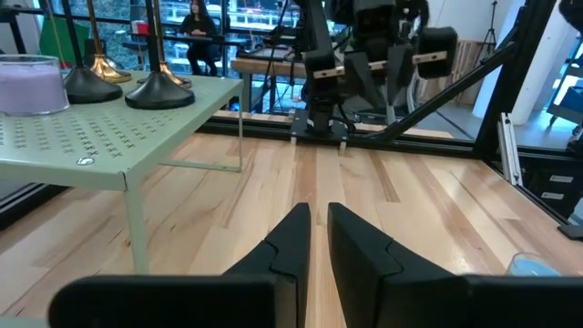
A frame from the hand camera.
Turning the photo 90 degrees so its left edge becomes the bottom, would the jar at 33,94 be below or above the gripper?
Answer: below
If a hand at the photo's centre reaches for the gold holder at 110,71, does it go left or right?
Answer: left
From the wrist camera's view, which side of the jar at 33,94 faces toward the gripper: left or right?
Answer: right
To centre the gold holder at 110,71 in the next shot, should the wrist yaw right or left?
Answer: left
